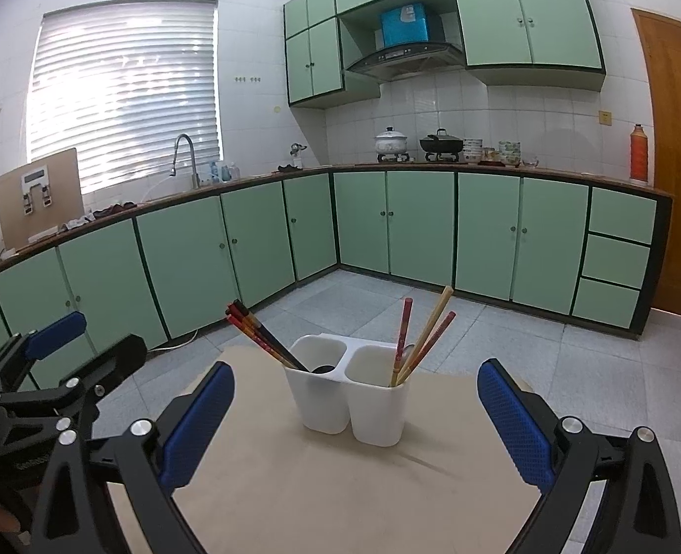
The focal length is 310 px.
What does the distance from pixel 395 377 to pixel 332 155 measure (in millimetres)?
2778

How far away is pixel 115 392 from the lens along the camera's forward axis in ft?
3.661

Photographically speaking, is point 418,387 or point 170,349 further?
point 170,349

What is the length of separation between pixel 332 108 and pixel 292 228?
1.433 meters

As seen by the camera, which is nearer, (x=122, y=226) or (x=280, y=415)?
(x=280, y=415)

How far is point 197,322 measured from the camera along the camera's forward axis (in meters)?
1.562

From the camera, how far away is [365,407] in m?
0.323

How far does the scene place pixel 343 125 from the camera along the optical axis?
2.554m

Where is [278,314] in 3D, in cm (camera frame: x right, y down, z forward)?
(-37.1, 22.2, 179.0)

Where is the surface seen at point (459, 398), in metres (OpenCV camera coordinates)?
(0.179, 0.186, 0.410)

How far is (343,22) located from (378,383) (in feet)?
8.019

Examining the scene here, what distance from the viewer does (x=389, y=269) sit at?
6.756 ft

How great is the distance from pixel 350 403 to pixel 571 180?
4.689 ft

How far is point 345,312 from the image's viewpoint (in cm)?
174.1

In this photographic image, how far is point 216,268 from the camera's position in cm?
158.1

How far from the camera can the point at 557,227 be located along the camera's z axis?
47.17 inches

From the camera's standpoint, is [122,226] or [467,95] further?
[467,95]

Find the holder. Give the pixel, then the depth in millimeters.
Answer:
(350, 396), 323 millimeters
